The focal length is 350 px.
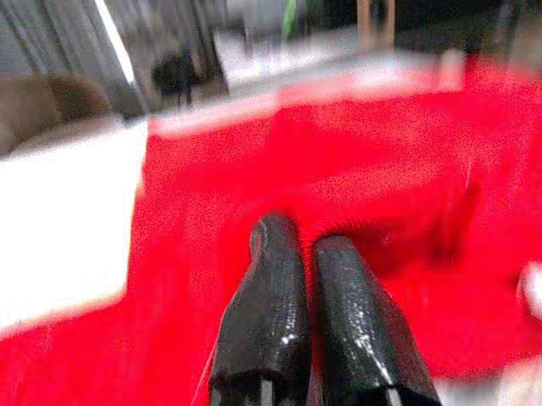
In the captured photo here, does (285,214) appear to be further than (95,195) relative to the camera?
No

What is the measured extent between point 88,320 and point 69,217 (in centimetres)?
16.2

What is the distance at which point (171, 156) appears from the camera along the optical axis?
423 mm

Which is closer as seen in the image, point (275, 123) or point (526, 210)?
point (526, 210)

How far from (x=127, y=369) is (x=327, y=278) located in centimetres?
16.8

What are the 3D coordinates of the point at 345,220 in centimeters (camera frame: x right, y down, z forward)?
(1.9, 0.5, 9.2)

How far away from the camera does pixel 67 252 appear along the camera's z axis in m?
0.294

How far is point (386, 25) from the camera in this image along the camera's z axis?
2.772 feet

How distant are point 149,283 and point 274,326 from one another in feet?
0.685

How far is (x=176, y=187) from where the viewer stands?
1.143 ft

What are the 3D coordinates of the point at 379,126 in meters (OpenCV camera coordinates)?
(0.109, -0.078, 0.353)

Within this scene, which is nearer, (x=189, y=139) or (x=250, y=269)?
(x=250, y=269)

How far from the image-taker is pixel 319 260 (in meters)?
0.075

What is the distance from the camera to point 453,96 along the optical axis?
0.391 metres

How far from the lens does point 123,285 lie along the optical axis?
250mm

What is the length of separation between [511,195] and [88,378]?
260 millimetres

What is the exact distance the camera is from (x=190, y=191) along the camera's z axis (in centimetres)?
33.4

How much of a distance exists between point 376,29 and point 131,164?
745 mm

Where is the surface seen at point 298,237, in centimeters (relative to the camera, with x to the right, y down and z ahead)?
(0.6, 0.8, 8.3)

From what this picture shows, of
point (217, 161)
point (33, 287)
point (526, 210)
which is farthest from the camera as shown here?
point (217, 161)

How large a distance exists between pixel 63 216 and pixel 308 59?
26.64 inches

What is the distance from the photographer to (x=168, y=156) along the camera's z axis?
1.398 ft

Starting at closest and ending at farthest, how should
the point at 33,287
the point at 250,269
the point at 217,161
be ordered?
the point at 250,269, the point at 33,287, the point at 217,161
